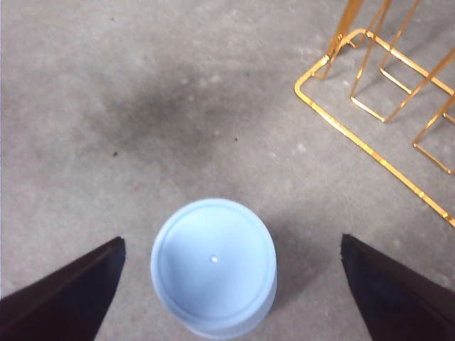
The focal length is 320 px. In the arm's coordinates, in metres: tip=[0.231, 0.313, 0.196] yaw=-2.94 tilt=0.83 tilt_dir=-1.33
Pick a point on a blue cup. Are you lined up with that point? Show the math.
Blue cup: pixel (214, 262)
Going straight down, the gripper lands at: (238, 271)
Offset right in the picture ~ -0.013 m
Offset up in the picture ~ 0.005 m
Picture right, in the arm's axes = (cos(yaw), sin(yaw)) = (cos(-2.94), sin(-2.94)) = (-0.980, -0.200)
Picture up, in the arm's axes = (-sin(yaw), cos(yaw)) = (0.200, -0.980)
Move = offset right * picture right + offset up * picture up = -0.013 * (-0.980, -0.200) + 0.005 * (0.200, -0.980) = (0.014, -0.002) m
Target = tip + move = (0.231, 0.313) + (0.014, -0.002) = (0.245, 0.311) m
Length of the move = sqrt(0.014**2 + (-0.002)**2) = 0.014 m
Lined up (within 0.02 m)? 0.014 < 0.02, so yes
